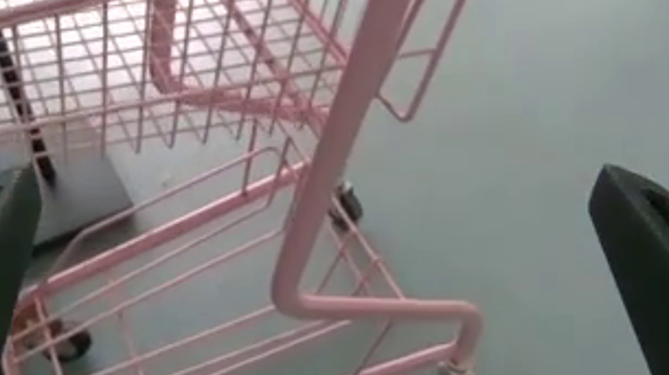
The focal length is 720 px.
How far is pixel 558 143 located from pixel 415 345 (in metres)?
0.538

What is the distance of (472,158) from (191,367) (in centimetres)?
63.9

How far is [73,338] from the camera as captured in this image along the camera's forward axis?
98.9 cm

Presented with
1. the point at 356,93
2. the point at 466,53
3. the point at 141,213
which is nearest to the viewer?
the point at 356,93

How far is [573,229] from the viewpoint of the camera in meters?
1.267

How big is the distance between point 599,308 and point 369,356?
0.421 meters

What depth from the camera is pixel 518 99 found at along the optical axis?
4.804ft

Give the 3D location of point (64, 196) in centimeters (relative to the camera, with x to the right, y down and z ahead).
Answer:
(-47.4, 1.6, 123.1)

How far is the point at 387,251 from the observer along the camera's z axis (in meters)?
1.196

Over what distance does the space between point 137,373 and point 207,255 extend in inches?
9.30

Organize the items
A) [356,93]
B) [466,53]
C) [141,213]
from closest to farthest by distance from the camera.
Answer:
[356,93]
[141,213]
[466,53]

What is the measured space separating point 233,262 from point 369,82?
695 millimetres

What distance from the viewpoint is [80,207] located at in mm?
1215

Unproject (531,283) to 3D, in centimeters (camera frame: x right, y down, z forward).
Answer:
(31.1, 15.6, 118.4)

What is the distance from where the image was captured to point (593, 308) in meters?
1.168

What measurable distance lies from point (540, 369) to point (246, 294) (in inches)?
17.65

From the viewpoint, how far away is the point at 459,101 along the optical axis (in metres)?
1.442

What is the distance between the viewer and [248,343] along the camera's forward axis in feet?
3.446

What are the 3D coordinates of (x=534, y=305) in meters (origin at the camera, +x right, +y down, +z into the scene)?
(0.308, 0.187, 1.159)

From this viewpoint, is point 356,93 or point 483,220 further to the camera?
point 483,220

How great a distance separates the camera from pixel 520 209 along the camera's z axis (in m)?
1.285

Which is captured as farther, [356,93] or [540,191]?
[540,191]
